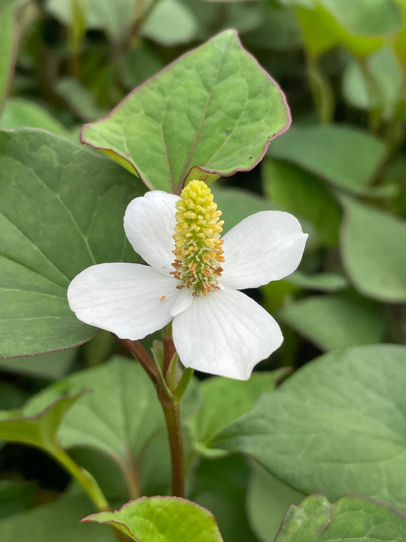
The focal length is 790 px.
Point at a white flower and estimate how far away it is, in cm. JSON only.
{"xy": [194, 280], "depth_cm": 11.2}
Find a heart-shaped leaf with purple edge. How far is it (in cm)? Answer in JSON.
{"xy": [194, 117], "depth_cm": 12.2}
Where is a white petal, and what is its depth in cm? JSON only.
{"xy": [225, 334], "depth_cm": 10.6}
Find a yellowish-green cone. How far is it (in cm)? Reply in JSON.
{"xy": [197, 240], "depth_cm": 11.2}
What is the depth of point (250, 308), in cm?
10.9
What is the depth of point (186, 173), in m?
0.120
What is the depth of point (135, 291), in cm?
11.0
